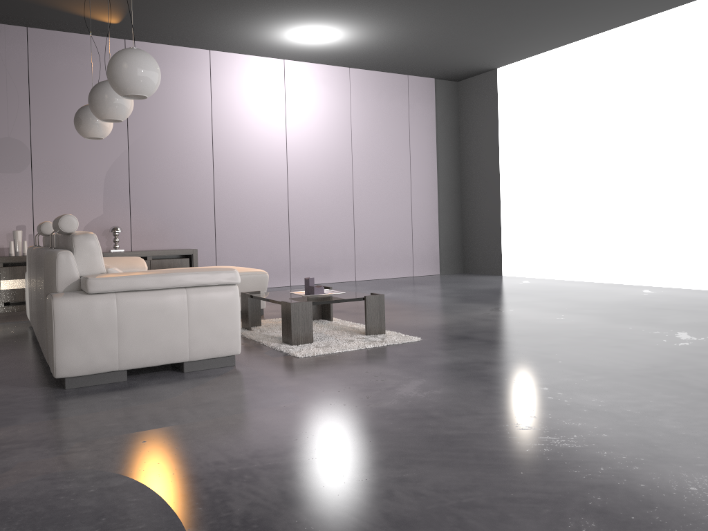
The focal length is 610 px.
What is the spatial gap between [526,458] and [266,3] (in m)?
5.33

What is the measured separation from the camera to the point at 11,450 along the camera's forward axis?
211 cm

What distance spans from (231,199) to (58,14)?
9.03ft

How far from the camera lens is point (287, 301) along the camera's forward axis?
3.89m

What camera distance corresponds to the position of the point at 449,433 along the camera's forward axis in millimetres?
2158

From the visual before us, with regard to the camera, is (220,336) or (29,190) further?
(29,190)

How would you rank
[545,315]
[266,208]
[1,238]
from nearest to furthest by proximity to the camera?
1. [545,315]
2. [1,238]
3. [266,208]

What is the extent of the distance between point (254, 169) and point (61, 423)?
5689mm

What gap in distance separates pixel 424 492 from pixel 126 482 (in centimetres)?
87

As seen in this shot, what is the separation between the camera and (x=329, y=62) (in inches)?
327

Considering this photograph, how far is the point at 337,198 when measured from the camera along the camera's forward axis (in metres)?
8.48

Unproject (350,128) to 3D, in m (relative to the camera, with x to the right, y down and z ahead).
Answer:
(-0.04, -1.50, 8.60)

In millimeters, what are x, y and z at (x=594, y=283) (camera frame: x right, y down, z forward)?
(2876, 581, 7330)

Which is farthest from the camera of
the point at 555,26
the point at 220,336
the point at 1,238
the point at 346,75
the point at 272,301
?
the point at 346,75

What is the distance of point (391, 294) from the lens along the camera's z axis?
22.3 feet

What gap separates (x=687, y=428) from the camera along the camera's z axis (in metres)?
2.15

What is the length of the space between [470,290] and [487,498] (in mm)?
5381

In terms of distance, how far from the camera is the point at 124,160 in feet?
23.2

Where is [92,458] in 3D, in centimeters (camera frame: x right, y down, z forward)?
(-86, 73, 202)

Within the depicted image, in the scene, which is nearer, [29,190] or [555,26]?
[29,190]

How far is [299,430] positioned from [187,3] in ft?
16.5

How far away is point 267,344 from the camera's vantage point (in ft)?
12.9
